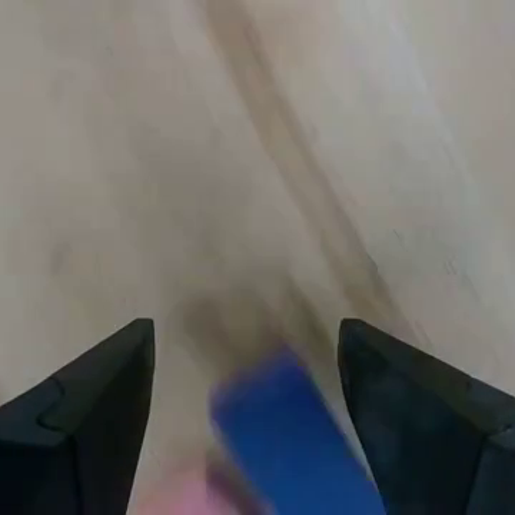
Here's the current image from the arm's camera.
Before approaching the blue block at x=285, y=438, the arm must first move 0.010 m to the right and 0.028 m down.
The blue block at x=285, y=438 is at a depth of 0.119 m.
